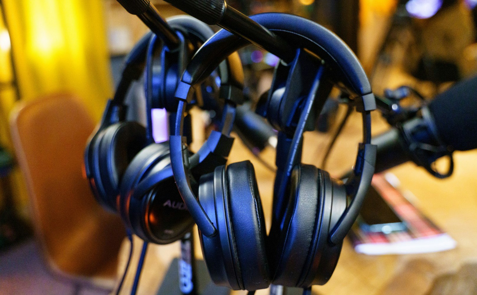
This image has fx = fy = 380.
Along the camera's viewing axis, the headphone ear cup seen at (235,227) is 27.9 cm out.
Between the leather ear cushion seen at (246,224) and the blurred magazine, the one more in the foreground is the leather ear cushion.
Given pixel (386,152) and the padded headband seen at (332,60), the farther one from the lens is pixel (386,152).
Pixel (29,143) is at a depth of 69.8 cm.
Straight-line distance, the headphone ear cup seen at (235,227) to the padded headband seen at (332,60): 15.1 cm.
The distance between the camera and pixel (228,203) comes out to 28.2 cm.
The distance of the blurred magazine seen at (405,237) from the black headphone seen at (307,186) is about 36.0 cm.
